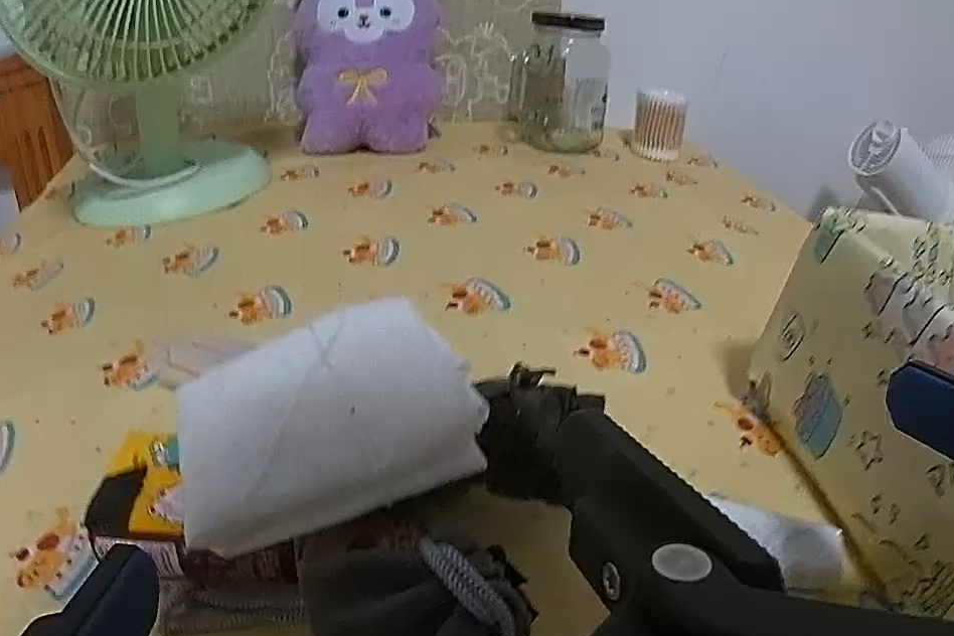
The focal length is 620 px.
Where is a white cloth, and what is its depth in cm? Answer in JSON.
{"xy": [354, 413], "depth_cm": 17.4}
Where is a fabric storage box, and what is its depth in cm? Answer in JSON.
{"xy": [880, 290], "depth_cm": 16.7}
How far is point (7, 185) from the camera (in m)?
0.613
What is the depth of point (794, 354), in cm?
22.1
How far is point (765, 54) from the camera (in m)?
0.615
